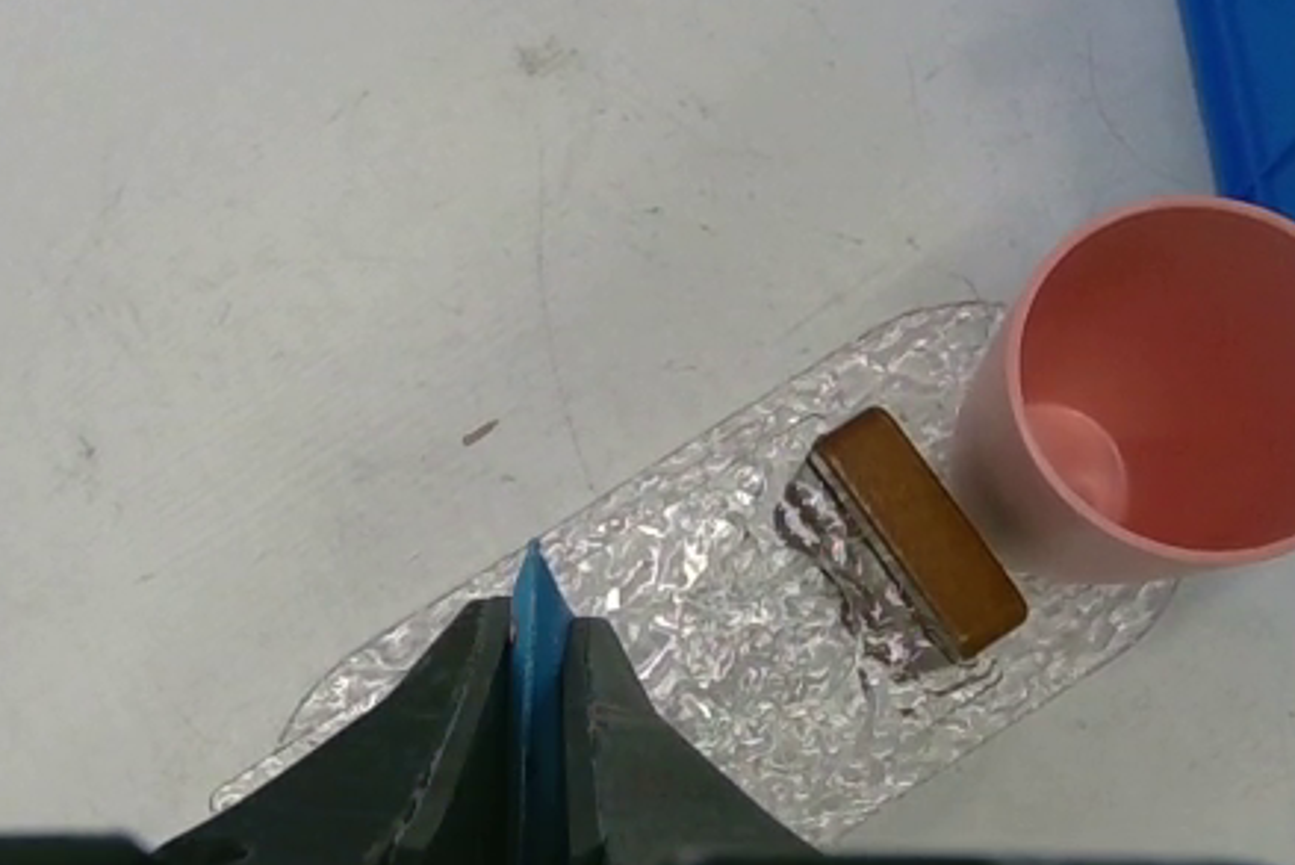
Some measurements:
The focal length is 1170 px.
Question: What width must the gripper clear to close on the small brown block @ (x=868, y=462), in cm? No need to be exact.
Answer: Probably around 2 cm.

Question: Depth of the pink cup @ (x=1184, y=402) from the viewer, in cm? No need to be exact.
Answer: Estimated at 30 cm.

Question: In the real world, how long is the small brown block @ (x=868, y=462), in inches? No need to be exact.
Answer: About 2 in, I think.

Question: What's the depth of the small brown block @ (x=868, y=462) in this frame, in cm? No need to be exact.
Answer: Maybe 26 cm.

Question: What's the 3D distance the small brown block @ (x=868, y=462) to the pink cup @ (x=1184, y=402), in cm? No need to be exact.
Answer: It's about 10 cm.

